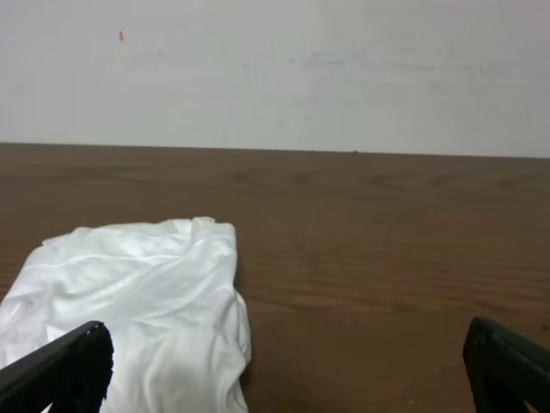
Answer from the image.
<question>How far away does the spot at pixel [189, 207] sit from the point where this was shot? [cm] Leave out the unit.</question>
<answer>45.8</answer>
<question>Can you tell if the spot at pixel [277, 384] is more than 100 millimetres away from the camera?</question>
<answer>yep</answer>
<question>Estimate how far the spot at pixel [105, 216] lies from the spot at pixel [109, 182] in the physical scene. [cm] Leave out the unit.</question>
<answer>8.4</answer>
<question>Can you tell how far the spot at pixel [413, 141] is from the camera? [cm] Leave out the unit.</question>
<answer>61.7</answer>
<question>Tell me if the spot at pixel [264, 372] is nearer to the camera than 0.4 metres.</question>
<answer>yep</answer>
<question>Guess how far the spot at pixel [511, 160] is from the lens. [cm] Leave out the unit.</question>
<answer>62.4</answer>
